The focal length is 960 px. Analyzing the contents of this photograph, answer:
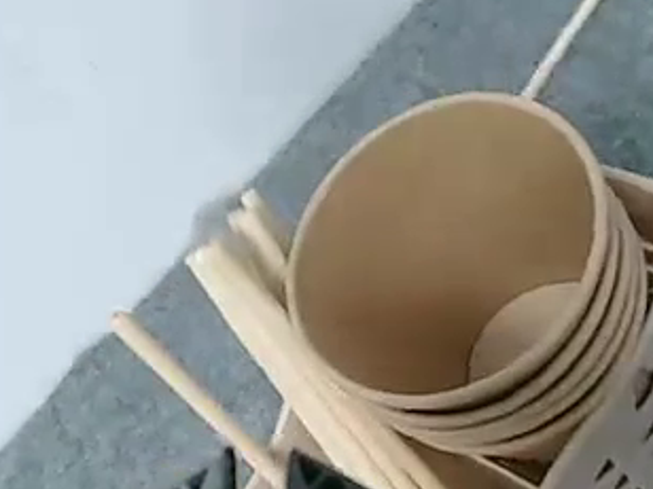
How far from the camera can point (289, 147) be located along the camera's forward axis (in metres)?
0.47

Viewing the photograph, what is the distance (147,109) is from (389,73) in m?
0.12

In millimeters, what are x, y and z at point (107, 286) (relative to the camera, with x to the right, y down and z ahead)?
(-120, 23, 520)

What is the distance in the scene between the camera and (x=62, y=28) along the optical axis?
41.8 centimetres

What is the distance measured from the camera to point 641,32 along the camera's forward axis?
0.41m

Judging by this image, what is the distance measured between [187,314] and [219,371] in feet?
0.13

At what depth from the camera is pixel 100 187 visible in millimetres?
484

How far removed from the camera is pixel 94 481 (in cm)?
45.6

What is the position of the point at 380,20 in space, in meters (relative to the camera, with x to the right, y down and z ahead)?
(0.027, -0.115, 0.508)

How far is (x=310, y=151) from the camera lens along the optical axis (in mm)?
469

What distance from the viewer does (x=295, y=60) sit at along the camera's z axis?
49.6cm

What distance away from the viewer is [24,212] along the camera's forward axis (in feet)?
1.54

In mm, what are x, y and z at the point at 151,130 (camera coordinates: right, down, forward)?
(-87, -56, 479)

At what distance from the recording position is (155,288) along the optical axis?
0.49 meters

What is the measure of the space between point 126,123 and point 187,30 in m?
0.05

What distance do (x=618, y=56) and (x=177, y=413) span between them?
0.822ft

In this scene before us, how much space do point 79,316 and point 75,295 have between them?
0.59 inches
